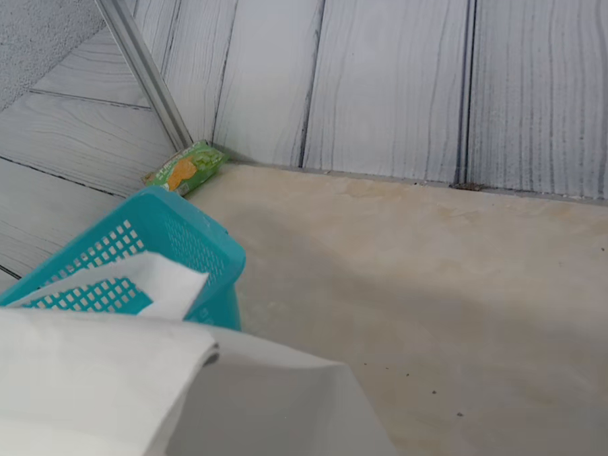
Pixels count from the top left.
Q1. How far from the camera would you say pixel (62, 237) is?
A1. 27.0 inches

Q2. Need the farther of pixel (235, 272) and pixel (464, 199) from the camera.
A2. Pixel (464, 199)

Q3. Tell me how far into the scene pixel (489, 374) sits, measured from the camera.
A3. 12.7 inches

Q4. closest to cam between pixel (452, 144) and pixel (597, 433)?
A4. Pixel (597, 433)

